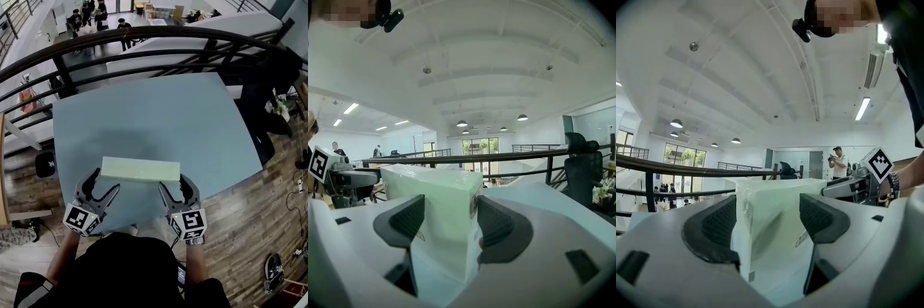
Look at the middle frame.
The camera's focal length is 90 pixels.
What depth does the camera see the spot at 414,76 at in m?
2.28
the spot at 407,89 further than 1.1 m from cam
yes
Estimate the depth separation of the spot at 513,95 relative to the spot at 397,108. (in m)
1.71
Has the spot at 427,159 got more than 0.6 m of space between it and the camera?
yes
